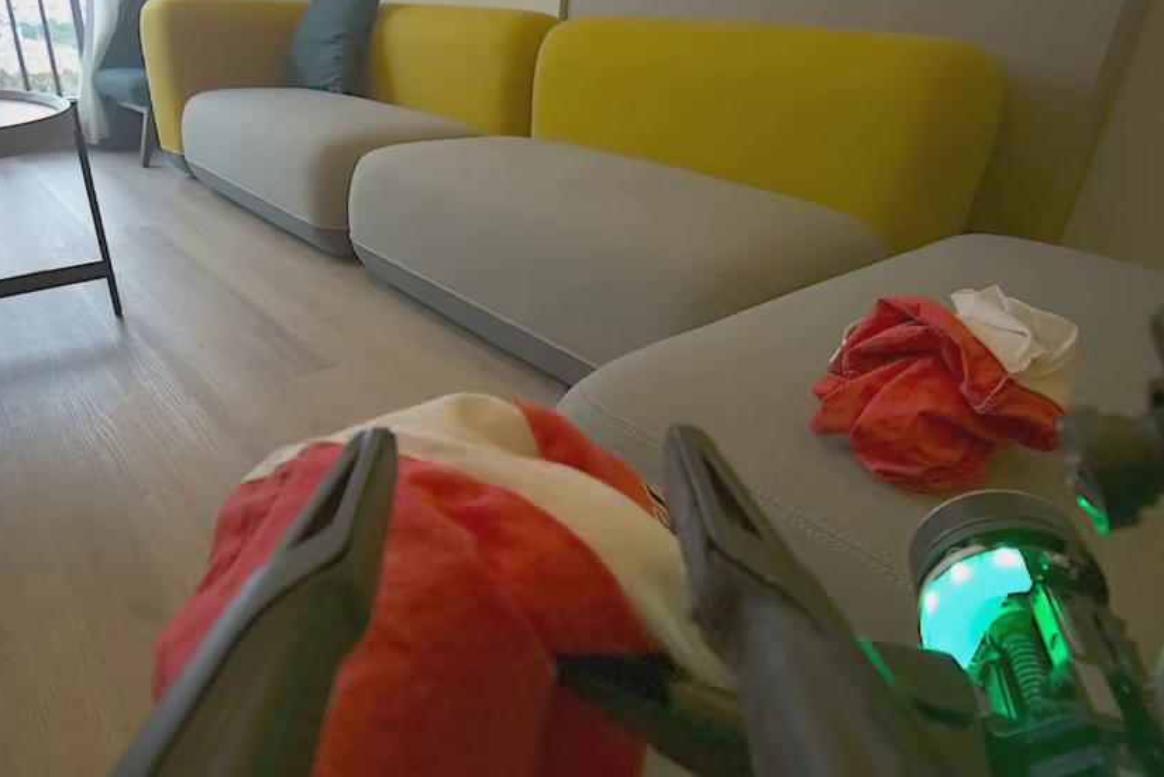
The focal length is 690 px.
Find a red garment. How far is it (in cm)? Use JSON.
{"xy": [923, 398], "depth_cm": 48.0}
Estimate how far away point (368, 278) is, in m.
1.778
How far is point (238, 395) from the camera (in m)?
1.238
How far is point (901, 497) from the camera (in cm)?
48.5
